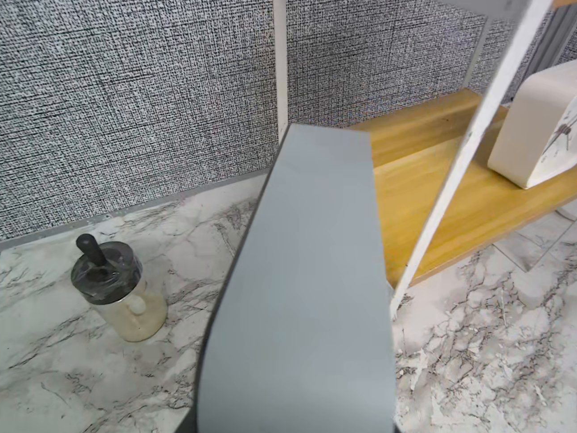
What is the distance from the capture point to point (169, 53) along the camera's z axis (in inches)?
17.80

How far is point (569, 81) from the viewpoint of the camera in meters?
0.250

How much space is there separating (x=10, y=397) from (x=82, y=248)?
0.194m

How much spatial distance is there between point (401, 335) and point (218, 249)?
0.894ft

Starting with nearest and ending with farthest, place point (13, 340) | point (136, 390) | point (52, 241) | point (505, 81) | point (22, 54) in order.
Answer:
point (505, 81)
point (136, 390)
point (13, 340)
point (22, 54)
point (52, 241)

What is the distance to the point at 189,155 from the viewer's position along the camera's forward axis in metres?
0.542

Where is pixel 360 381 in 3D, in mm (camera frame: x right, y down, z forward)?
(15, 32, 61)

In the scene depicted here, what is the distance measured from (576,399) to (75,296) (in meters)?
0.607

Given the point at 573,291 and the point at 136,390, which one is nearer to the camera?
the point at 136,390

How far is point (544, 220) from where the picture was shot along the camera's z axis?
48.0 centimetres

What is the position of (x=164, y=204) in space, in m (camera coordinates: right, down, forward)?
(-0.215, -0.019, 0.514)

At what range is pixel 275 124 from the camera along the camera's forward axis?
1.903 ft

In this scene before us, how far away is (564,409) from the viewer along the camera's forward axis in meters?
0.307

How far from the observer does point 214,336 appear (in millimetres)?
65

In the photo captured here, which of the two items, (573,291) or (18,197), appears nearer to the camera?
(573,291)

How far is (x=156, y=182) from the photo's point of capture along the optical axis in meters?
0.539

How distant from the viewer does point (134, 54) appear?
1.429 feet

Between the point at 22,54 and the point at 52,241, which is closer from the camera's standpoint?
the point at 22,54

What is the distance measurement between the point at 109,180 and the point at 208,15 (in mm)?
295

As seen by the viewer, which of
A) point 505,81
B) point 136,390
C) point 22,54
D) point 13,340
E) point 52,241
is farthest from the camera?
point 52,241

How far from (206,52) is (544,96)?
1.392ft

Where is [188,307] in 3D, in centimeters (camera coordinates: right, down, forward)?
(-13.1, 11.3, 38.2)
